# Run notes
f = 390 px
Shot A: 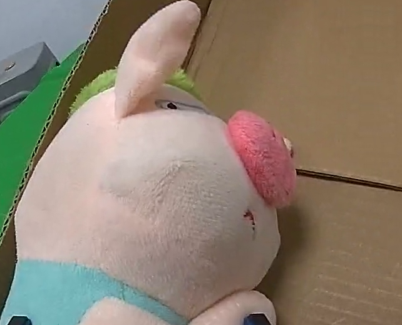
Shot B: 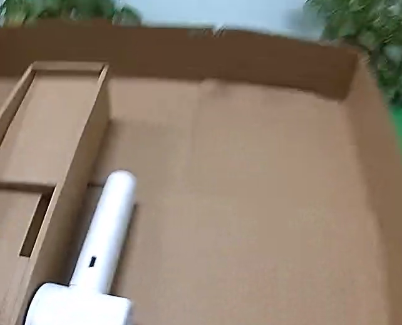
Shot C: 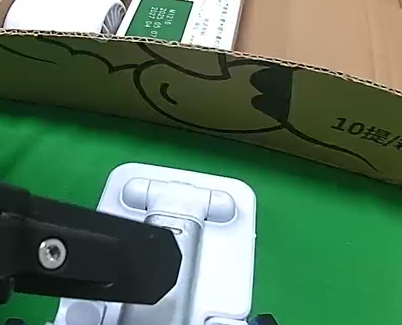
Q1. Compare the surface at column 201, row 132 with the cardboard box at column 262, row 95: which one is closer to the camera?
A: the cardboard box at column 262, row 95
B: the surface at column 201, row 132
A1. A

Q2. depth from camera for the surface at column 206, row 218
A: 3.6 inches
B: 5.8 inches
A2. B

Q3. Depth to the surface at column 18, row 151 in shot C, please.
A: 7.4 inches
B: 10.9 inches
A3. A

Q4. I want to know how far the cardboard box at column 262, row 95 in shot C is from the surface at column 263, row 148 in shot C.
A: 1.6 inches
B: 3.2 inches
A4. A

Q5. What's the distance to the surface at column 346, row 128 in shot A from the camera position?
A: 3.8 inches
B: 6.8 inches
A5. B

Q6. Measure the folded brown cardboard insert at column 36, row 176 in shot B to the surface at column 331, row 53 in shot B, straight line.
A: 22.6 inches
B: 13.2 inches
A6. B

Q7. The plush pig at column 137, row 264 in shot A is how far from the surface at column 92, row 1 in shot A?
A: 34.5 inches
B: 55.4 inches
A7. B

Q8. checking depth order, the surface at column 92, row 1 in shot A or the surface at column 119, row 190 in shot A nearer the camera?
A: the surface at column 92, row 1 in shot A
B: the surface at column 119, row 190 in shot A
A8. B

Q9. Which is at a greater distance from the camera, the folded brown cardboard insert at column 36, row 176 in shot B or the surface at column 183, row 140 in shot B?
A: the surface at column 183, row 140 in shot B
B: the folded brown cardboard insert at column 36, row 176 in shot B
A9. A

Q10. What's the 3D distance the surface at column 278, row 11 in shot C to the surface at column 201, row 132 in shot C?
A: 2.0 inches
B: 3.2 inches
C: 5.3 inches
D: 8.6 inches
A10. C

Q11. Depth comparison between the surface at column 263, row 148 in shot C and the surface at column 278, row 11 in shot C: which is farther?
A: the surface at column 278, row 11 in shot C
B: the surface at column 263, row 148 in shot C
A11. A

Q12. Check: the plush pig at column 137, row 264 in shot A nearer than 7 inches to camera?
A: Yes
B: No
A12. A

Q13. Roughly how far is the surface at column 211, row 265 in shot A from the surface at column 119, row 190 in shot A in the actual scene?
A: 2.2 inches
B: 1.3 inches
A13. B

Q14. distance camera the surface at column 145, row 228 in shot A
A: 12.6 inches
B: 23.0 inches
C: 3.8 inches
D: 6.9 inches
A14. C

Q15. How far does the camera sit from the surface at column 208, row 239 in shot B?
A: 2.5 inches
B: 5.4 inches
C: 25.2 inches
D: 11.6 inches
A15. D

